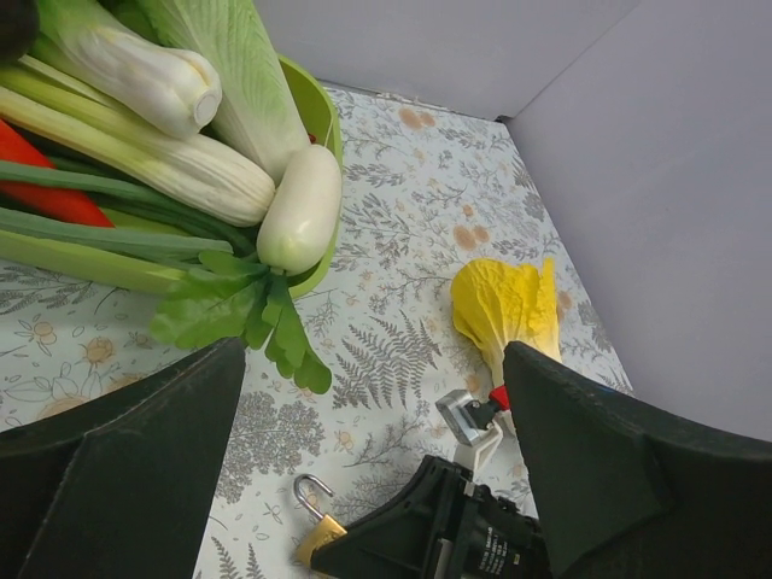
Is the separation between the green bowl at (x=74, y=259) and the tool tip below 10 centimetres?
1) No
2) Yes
1
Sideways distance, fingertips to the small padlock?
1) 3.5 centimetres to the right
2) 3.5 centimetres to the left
2
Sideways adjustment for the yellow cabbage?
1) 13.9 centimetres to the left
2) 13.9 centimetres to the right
2
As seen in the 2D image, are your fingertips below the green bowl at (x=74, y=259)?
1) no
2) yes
2
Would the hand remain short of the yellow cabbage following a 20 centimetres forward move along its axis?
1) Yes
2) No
1
